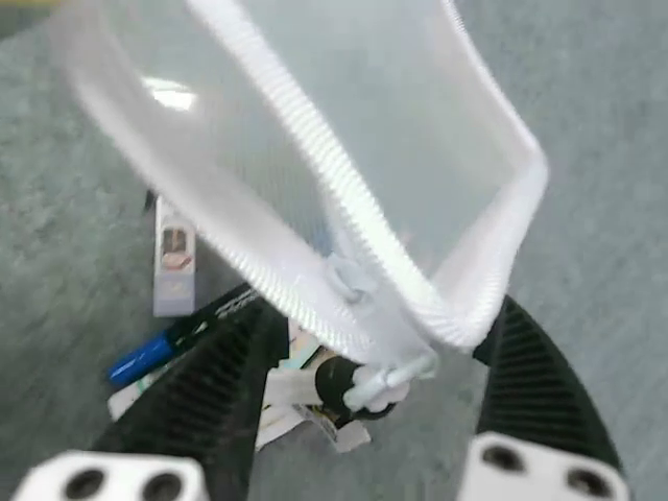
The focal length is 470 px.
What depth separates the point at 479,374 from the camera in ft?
0.82

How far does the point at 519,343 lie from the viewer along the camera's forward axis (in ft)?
0.34

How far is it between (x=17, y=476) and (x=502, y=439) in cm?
19.3

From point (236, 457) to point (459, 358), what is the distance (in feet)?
0.59

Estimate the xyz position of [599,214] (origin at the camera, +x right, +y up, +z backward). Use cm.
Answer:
(16.3, 1.8, -28.6)

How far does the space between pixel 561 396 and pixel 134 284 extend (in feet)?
0.56

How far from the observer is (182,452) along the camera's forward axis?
0.08 metres

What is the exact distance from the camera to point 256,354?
10.5 cm

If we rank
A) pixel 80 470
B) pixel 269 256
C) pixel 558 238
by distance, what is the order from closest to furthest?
pixel 80 470 < pixel 269 256 < pixel 558 238

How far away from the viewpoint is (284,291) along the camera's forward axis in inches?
4.26

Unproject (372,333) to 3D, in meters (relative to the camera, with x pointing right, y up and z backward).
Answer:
(0.011, -0.021, -0.114)

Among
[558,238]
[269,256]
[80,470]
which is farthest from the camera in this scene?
[558,238]

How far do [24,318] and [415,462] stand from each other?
0.614ft

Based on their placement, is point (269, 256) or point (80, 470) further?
point (269, 256)

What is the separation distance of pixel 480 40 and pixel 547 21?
0.05 metres

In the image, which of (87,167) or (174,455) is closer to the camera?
(174,455)

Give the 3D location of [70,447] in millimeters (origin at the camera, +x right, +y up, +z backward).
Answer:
(-103, -82, -191)

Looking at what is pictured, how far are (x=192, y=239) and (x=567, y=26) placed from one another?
26.2cm

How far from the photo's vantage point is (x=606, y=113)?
296 millimetres

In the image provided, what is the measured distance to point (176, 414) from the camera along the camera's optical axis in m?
0.09

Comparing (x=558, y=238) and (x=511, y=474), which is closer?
(x=511, y=474)

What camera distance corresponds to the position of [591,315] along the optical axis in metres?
0.28

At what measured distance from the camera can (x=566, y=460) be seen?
7.5cm
